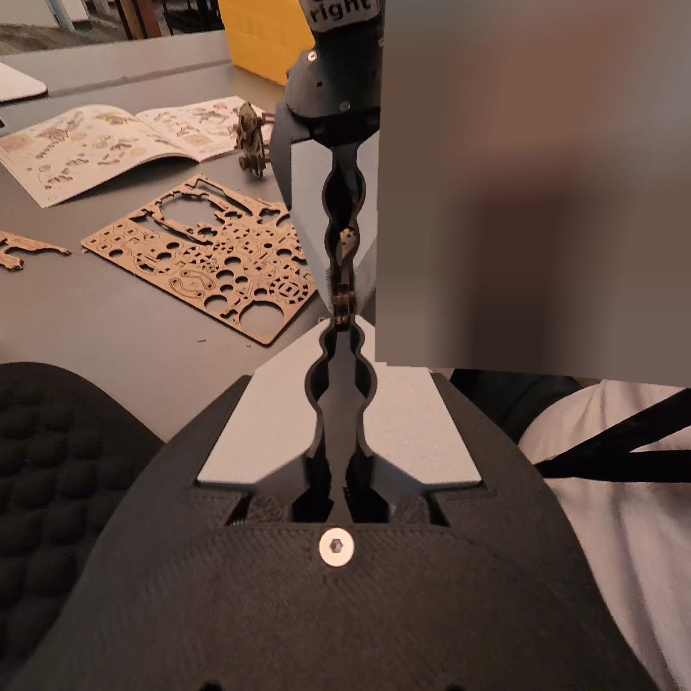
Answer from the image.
distance camera to the laser-cut wooden sheet at [209, 261]: 23 centimeters
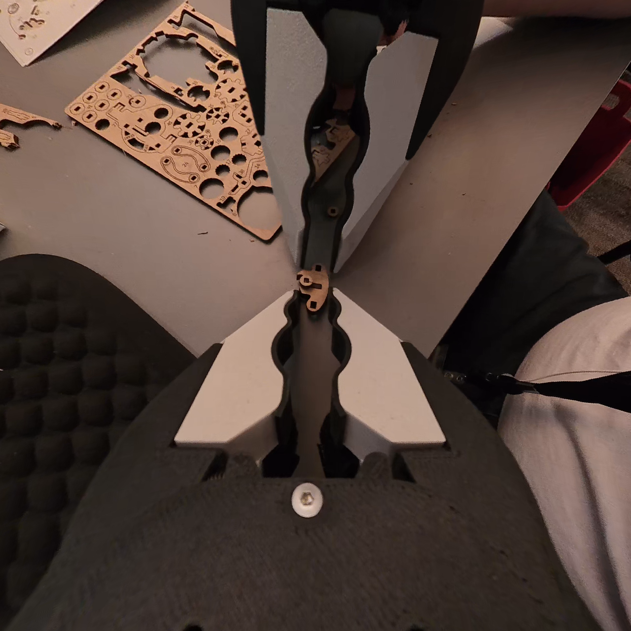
distance camera to the table at [102, 222]: 17 centimeters
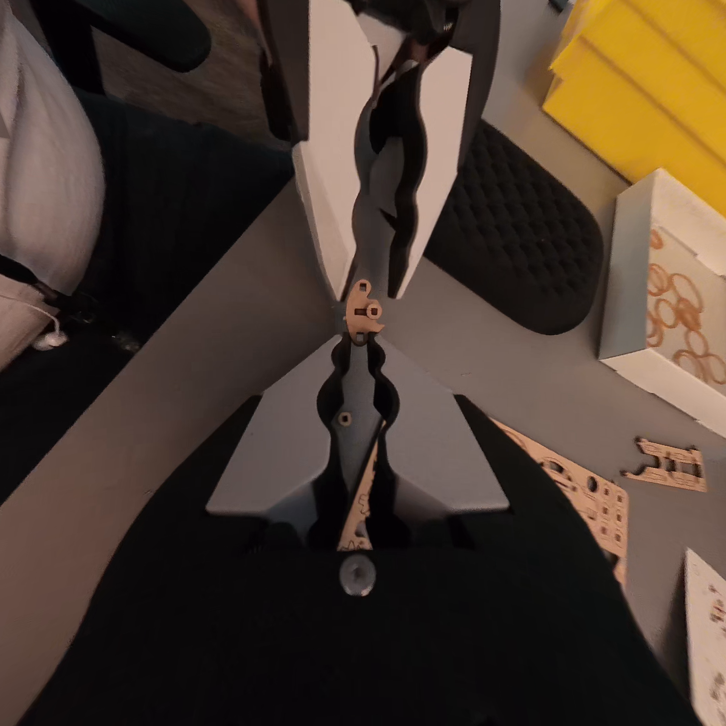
distance camera to the white box at [675, 294]: 28 centimeters
